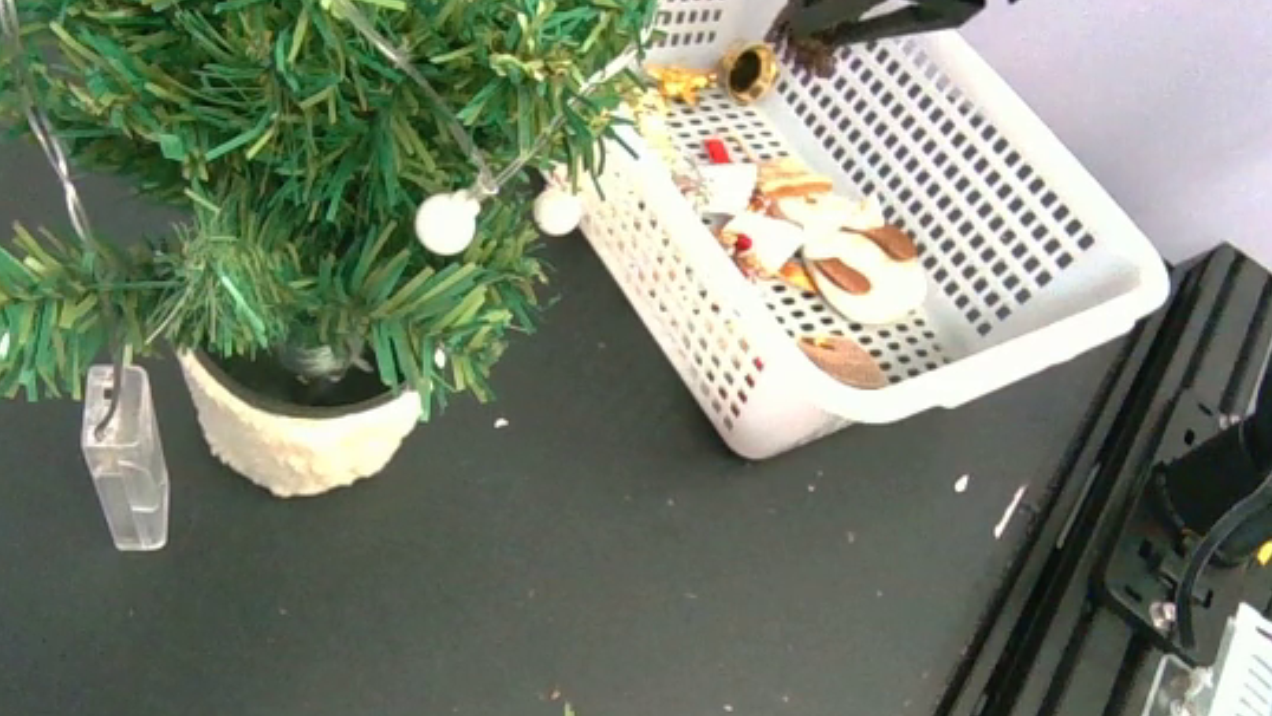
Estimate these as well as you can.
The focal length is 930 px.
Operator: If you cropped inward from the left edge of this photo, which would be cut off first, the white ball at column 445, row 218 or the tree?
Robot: the tree
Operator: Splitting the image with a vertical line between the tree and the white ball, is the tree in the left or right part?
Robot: left
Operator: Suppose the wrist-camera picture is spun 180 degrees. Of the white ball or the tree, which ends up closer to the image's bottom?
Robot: the tree
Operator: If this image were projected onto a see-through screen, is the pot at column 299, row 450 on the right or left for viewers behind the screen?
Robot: right
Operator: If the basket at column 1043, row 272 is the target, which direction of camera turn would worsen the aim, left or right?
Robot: left
